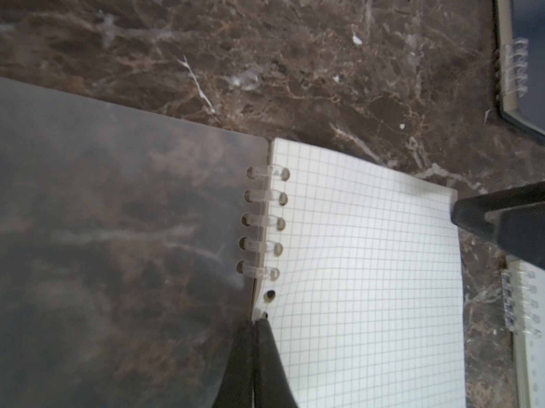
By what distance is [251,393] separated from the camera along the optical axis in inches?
2.56

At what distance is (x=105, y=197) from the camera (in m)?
0.08

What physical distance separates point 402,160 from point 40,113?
18.0 centimetres

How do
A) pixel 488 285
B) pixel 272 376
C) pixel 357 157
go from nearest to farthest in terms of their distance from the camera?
1. pixel 272 376
2. pixel 357 157
3. pixel 488 285

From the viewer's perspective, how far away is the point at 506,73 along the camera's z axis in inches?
8.03

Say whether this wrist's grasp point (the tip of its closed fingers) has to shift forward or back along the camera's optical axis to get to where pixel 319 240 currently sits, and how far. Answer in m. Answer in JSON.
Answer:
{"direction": "forward", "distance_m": 0.022}

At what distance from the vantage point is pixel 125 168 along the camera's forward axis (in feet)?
0.27

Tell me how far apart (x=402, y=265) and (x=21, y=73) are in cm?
19.0

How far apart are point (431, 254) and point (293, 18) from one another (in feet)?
0.50

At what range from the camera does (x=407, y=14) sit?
16.6 centimetres

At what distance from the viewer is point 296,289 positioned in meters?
0.11

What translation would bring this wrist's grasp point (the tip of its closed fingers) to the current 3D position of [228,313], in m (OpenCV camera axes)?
(-0.010, -0.006, 0.001)

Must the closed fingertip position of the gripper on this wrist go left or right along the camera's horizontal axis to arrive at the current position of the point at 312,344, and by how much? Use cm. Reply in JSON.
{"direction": "right", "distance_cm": 2.7}

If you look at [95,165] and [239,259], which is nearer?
[95,165]

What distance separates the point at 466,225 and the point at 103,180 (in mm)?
201

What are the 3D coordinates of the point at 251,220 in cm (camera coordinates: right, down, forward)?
(-1.0, 0.7, 10.2)

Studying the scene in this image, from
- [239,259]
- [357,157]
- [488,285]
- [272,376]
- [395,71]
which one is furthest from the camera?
[488,285]

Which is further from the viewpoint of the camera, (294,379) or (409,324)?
(409,324)

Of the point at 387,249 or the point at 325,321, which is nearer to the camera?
the point at 325,321

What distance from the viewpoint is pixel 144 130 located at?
8.7 centimetres

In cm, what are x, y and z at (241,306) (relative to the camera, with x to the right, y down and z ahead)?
(-1.4, 4.2, 9.9)

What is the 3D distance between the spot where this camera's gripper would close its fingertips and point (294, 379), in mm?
32

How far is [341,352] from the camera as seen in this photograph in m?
0.12

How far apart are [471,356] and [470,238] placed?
7.4 centimetres

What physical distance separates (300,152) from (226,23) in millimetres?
67

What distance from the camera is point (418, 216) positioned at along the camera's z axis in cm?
15.0

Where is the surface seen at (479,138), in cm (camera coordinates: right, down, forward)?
(15.9, -4.7, 19.3)
